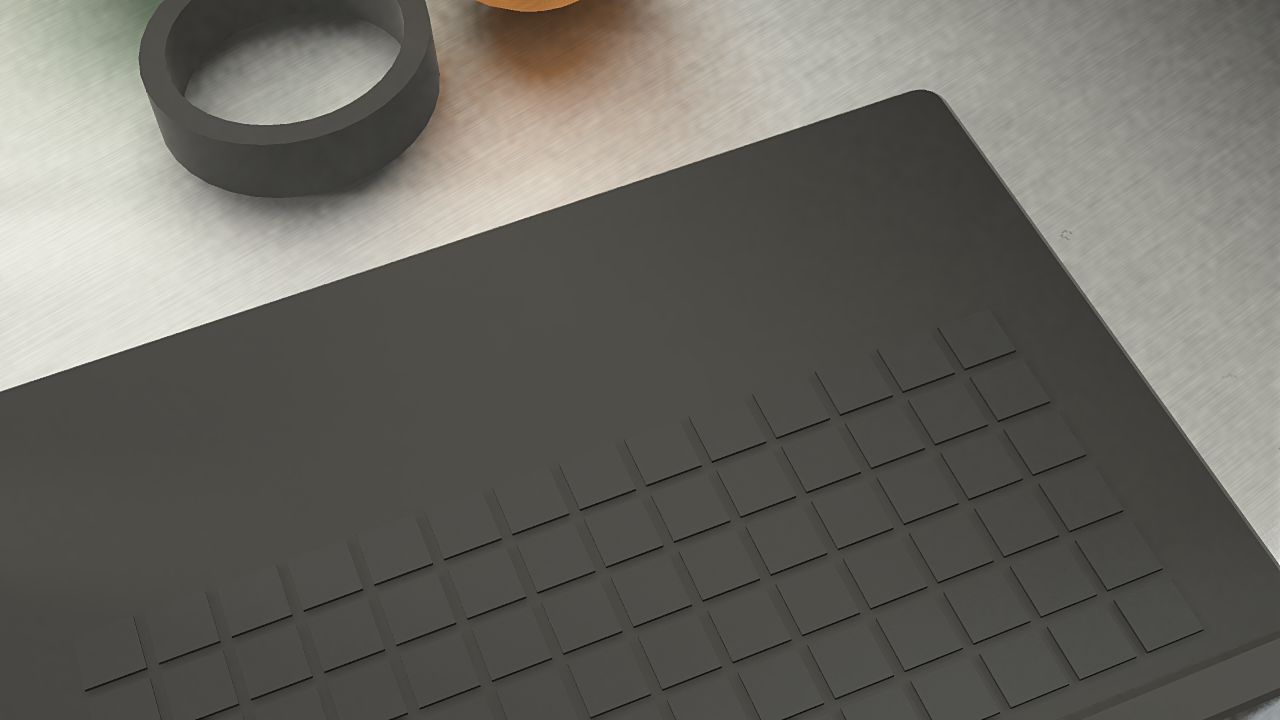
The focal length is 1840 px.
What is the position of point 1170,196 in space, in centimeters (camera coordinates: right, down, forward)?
(16.1, -5.0, 56.0)

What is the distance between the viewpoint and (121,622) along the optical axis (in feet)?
1.550

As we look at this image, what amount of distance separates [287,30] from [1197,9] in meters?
0.303

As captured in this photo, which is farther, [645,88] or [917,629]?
[645,88]

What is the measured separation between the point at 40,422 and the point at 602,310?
16.0 centimetres

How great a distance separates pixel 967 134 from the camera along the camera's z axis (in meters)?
0.563

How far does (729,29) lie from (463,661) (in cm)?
25.0

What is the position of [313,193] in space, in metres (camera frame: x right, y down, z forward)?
(-0.102, -0.052, 0.576)

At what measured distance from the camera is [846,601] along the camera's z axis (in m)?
0.467

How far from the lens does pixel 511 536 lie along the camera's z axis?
0.484m

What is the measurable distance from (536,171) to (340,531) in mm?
146

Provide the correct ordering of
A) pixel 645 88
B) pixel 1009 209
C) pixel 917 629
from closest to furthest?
pixel 917 629, pixel 1009 209, pixel 645 88

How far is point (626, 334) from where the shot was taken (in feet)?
1.714

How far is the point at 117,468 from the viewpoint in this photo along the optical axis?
0.502 metres

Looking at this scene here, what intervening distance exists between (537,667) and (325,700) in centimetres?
5.3

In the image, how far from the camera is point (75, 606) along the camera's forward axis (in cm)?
47.7

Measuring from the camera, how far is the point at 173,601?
0.476 m

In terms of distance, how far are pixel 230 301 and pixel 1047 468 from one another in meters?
0.243

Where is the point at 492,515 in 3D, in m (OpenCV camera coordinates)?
(-0.039, 0.041, 0.488)

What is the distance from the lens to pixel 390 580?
18.81 inches

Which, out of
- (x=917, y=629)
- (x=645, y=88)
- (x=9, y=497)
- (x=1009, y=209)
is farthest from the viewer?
(x=645, y=88)

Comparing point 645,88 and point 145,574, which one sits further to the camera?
point 645,88
